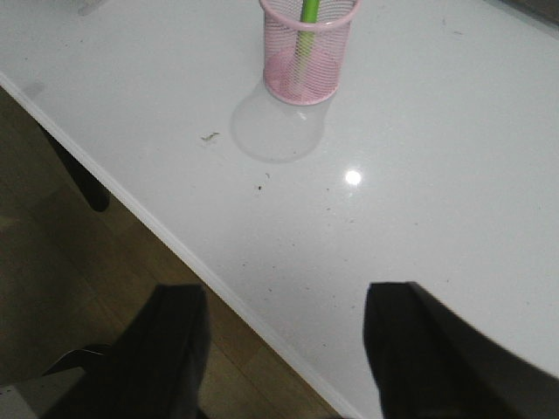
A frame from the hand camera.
Camera distance of the point at (464, 331)? -> Roughly 8.6 cm.
Assess if the point at (378, 197) is at a larger distance from the camera than the point at (88, 195). -> No.
depth of the point at (442, 59) -> Roughly 46.9 cm.
Farther one, the point at (277, 208) or the point at (51, 282)? -> The point at (51, 282).
Q: distance between the point at (51, 282) and the point at (332, 51)? -> Roughly 103.6 cm.
Give me the direct distance from the point at (277, 208) to the point at (378, 197). -> Roughly 9.2 cm.
Find the distance between the point at (332, 51) and the camera. -> Roughly 38.3 cm.
How far is the point at (88, 195) away from the point at (442, 59)? -> Roughly 96.7 cm.
